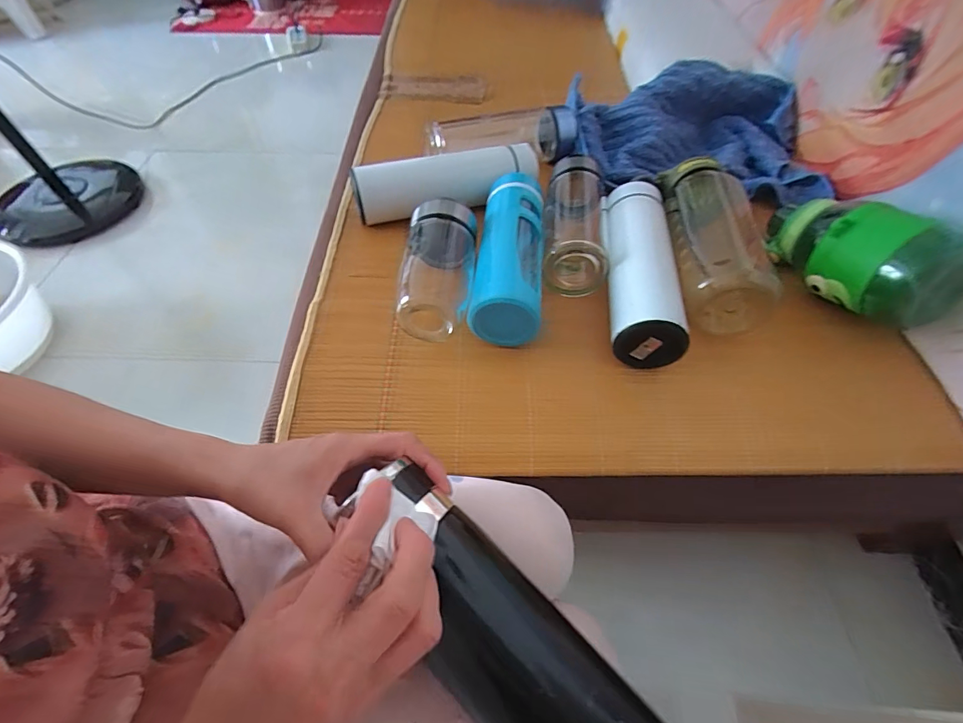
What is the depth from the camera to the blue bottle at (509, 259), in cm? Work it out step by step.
Edge pixels: (508, 173), (502, 347)
Real size across the line of sight ≈ 18.3 cm
Size in pixels = √((508 - 502)² + (347 - 173)²) = 174 px
Focal length ≈ 430 px
Distance = focal length × real size / size in pixels = 430 × 18.3 / 174 = 45.2 cm
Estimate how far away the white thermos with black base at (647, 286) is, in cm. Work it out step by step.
Edge pixels: (640, 181), (651, 368)
Real size across the line of sight ≈ 19.4 cm
Size in pixels = √((651 - 640)² + (368 - 181)²) = 187 px
Distance = focal length × real size / size in pixels = 430 × 19.4 / 187 = 44.6 cm
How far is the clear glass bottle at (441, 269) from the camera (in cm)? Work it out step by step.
Edge pixels: (452, 200), (423, 340)
Real size across the line of sight ≈ 14.6 cm
Size in pixels = √((452 - 423)² + (340 - 200)²) = 143 px
Distance = focal length × real size / size in pixels = 430 × 14.6 / 143 = 43.9 cm
